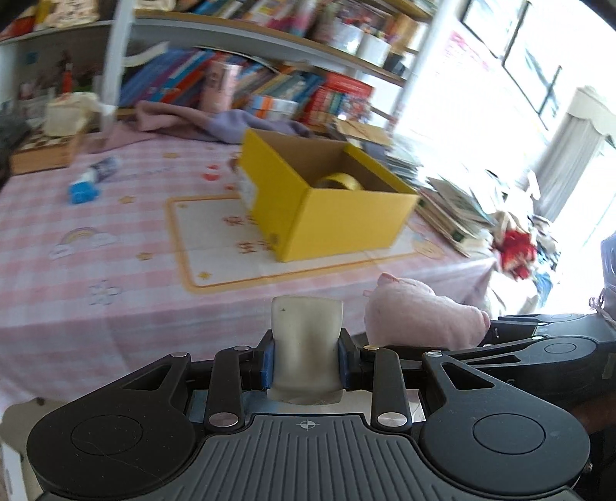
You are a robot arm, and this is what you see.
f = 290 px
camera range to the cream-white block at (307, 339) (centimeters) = 12.4
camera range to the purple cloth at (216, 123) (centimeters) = 61.7
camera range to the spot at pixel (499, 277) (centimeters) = 140.2
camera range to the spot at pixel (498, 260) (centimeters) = 149.6
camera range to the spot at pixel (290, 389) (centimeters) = 11.4
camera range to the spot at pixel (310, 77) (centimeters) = 82.4
